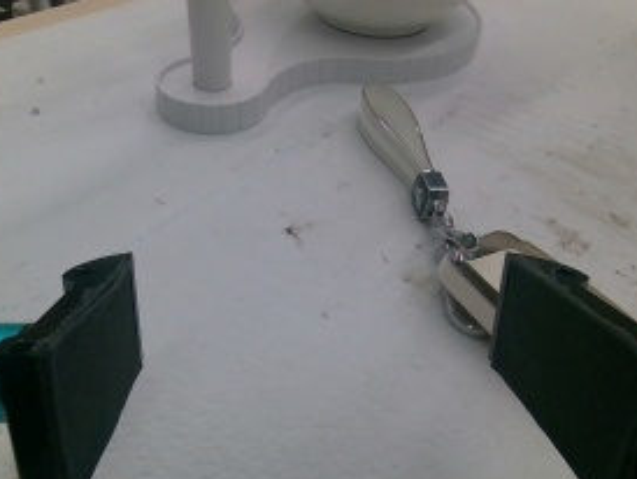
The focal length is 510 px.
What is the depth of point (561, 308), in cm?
8.4
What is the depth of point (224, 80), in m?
0.25
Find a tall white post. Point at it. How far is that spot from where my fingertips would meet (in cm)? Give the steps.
Where the fingertips would meet: pixel (315, 312), depth ≈ 11.4 cm
Tall white post: pixel (219, 43), depth ≈ 24.1 cm
Forward = object depth − fingertip depth = 24.1 − 11.4 = 12.7 cm
Right of the fingertips ≈ -3.5 cm
Down from the fingertips ≈ -12.1 cm
Straight-line distance = √(forward² + right² + down²) = √(12.7² + (-3.5)² + (-12.1)²) = 17.9 cm
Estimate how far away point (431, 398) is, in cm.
15.8
